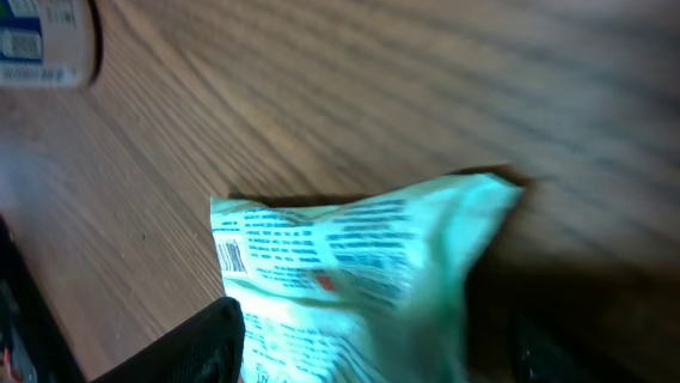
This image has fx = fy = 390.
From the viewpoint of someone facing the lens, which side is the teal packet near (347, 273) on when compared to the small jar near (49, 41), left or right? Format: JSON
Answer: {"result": "left"}
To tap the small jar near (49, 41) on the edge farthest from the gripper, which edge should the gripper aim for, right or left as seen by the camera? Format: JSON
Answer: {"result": "left"}
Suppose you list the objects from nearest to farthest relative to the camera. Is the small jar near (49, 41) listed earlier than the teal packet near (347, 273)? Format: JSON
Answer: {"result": "no"}
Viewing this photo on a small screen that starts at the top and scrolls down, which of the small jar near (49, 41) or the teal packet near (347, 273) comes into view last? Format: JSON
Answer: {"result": "the teal packet"}
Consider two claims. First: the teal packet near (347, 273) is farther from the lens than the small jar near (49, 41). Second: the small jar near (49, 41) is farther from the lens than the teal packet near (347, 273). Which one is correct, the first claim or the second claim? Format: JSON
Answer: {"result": "the second claim"}
